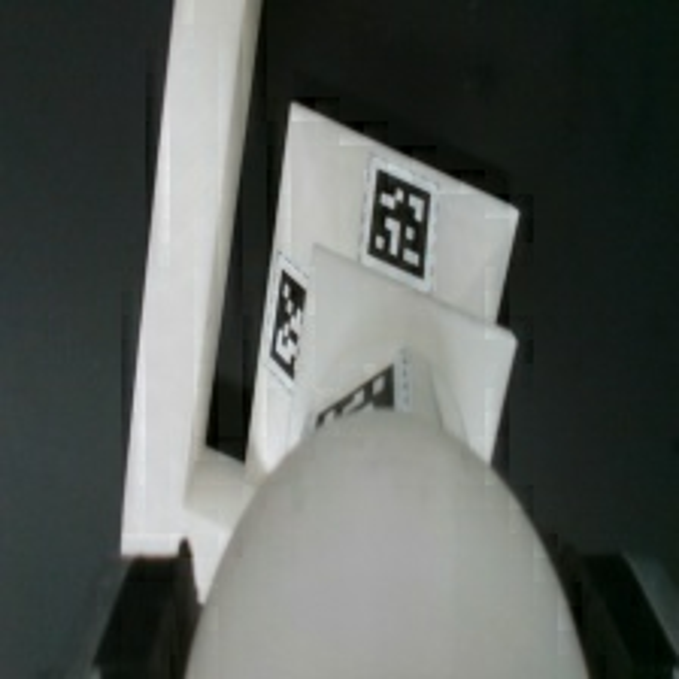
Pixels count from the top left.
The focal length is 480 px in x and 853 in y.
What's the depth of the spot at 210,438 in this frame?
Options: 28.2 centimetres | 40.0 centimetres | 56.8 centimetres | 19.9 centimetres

19.9 centimetres

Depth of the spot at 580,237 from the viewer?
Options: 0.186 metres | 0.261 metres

0.186 metres

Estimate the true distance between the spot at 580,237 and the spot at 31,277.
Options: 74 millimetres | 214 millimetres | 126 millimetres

214 millimetres

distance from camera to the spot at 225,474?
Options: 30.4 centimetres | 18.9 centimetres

18.9 centimetres

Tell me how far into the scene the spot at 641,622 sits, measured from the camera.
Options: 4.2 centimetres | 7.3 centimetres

7.3 centimetres

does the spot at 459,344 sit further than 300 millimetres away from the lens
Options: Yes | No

No

